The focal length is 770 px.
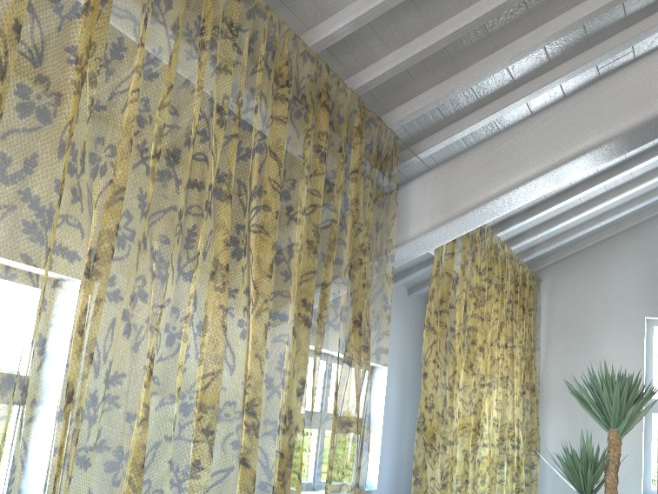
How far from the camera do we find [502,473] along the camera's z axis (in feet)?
56.9

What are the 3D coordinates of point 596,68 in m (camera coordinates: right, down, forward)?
(1.46, -0.97, 4.17)

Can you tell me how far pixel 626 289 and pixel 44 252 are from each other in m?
4.78

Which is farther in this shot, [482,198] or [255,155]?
[255,155]

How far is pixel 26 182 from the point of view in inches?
274

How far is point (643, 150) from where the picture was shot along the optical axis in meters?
5.38

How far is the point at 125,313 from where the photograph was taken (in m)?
6.34

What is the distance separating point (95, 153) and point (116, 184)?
4419 mm

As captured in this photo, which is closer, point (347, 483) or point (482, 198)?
point (482, 198)

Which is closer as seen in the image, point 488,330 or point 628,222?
point 628,222

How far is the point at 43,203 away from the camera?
6.98m

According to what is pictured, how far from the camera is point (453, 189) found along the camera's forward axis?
3928 mm

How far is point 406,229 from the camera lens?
399 cm

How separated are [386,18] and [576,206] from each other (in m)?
3.22

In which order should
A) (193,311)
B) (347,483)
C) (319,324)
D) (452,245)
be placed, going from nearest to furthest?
(193,311)
(347,483)
(319,324)
(452,245)

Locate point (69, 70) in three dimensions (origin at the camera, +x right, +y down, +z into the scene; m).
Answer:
(-2.40, -1.62, 7.20)

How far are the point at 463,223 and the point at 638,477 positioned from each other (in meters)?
3.43

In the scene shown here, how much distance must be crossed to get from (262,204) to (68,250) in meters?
4.48

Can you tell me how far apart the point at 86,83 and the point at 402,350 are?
3819 millimetres

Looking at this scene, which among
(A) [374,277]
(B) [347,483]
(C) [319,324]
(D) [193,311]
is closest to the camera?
(D) [193,311]

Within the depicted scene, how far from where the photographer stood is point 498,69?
3.77 metres

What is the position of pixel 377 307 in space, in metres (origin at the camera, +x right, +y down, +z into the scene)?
(0.59, 0.73, 9.26)

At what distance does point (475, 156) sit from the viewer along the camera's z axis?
12.9 feet
